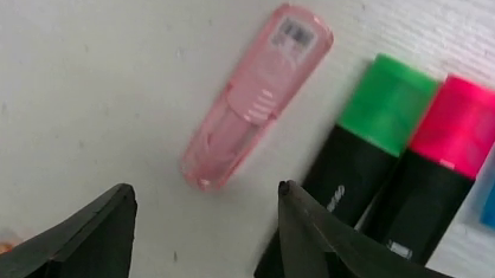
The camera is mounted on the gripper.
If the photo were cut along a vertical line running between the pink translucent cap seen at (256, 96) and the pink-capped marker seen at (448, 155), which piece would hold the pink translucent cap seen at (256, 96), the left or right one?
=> Left
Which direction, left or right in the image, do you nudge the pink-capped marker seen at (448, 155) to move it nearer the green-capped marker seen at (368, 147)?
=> Left
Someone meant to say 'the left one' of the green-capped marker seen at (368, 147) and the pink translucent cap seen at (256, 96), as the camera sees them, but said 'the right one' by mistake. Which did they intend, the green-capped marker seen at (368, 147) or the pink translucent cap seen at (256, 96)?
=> The pink translucent cap
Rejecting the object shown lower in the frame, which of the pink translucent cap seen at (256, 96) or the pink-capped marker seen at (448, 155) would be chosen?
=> The pink translucent cap
